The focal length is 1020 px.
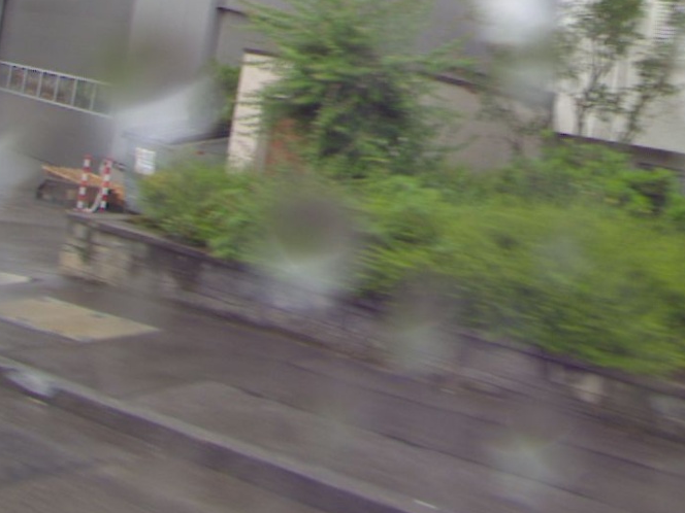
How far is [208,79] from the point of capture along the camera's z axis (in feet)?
54.3

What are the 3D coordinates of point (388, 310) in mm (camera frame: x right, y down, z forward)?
(317, 345, 6849)

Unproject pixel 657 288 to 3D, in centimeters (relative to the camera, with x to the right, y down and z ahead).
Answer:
(197, 20, 620)

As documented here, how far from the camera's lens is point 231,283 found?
25.3 feet

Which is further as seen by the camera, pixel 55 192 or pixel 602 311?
pixel 55 192

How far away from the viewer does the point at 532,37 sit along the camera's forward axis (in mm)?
10636

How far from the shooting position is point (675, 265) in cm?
639

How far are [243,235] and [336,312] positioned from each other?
1.21 meters

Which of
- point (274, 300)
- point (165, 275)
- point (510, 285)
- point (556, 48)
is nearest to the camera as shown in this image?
point (510, 285)

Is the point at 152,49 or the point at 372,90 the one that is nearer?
the point at 372,90

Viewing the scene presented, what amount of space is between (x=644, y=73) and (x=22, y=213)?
27.8 ft

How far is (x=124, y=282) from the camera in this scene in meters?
8.39

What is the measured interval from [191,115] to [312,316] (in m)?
10.4

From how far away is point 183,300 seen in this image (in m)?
8.07

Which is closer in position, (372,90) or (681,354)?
(681,354)

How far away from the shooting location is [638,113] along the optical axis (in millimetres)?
10262

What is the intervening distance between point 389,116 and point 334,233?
7.92 feet

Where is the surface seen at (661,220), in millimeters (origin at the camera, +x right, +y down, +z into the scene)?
(2356, -246, 7296)

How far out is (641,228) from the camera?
741 centimetres

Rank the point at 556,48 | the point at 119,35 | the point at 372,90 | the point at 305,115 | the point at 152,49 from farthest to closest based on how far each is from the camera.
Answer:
1. the point at 119,35
2. the point at 152,49
3. the point at 556,48
4. the point at 305,115
5. the point at 372,90

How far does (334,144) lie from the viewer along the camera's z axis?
9240mm

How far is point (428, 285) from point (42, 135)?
1879 centimetres

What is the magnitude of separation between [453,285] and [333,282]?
0.97 meters
